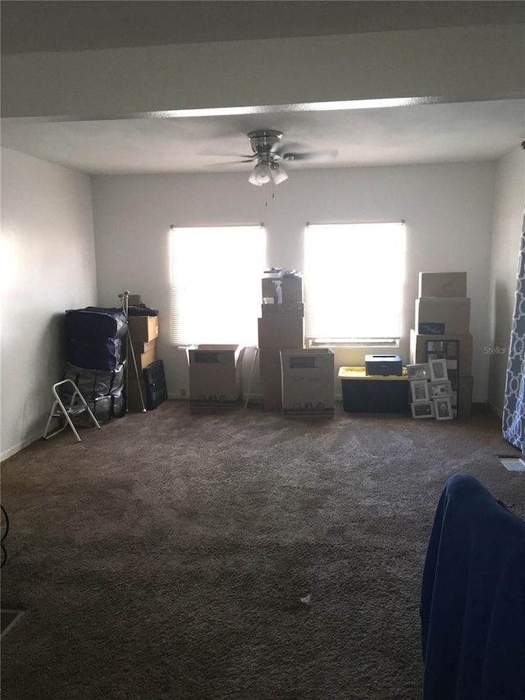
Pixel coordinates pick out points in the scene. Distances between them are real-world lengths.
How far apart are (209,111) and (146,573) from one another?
2.26 metres

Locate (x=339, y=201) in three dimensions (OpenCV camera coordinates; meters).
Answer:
(0.79, -1.53, 5.71)

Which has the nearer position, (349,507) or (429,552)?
(429,552)

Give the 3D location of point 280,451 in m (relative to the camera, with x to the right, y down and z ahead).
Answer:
(0.14, 0.81, 4.41)

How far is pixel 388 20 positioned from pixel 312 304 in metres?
3.68

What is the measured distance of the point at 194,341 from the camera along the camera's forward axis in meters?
6.10

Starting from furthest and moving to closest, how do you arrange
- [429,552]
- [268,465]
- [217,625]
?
[268,465] > [217,625] > [429,552]

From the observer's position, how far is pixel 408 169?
559cm

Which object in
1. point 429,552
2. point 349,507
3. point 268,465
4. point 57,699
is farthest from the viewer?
point 268,465

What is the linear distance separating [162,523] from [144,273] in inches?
136

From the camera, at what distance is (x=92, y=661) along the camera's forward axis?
214 centimetres

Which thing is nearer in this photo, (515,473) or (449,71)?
(449,71)

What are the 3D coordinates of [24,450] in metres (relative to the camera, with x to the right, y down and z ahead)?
(-1.97, 0.83, 4.58)

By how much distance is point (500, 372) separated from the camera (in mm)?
5309

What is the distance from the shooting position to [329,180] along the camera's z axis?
18.7 feet

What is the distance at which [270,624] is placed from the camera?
231 centimetres

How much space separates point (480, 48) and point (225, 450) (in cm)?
320

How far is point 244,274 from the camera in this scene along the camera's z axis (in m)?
5.94

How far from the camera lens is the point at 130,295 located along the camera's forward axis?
6.05 meters

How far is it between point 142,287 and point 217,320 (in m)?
0.91

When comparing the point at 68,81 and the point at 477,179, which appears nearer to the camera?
the point at 68,81

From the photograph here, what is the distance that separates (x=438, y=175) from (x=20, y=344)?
4250 millimetres

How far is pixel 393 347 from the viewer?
5863 mm
